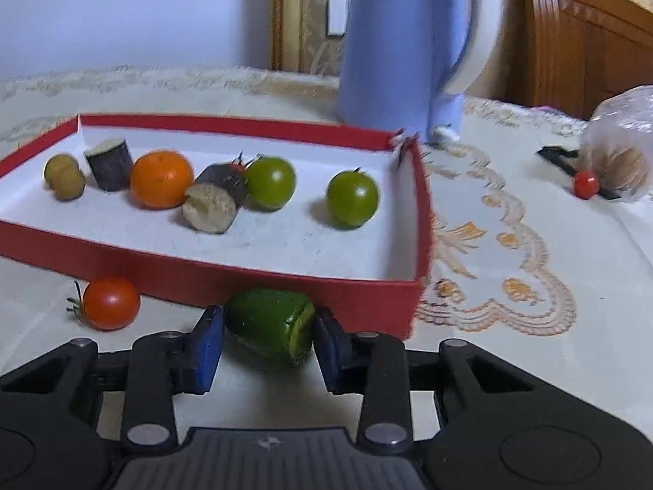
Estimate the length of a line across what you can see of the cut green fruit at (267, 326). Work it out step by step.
Physical span: about 2.4 cm
Opposite edges: (264, 356), (273, 289)
Span in pixels = sqrt((273 - 264)^2 + (356 - 289)^2) = 68 px
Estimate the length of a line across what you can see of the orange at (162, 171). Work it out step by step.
Physical span: about 4.0 cm
Opposite edges: (162, 150), (162, 208)
Span in pixels = 208 - 150 = 58 px
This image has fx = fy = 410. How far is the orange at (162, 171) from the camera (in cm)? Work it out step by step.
Depth = focal length * physical span / span in pixels = 410 * 4.0 / 58 = 28.3 cm
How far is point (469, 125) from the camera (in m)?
0.463
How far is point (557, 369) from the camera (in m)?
0.152
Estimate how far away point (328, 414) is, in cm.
14.4
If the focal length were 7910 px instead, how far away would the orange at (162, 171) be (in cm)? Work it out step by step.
Depth = focal length * physical span / span in pixels = 7910 * 4.0 / 58 = 545.5 cm
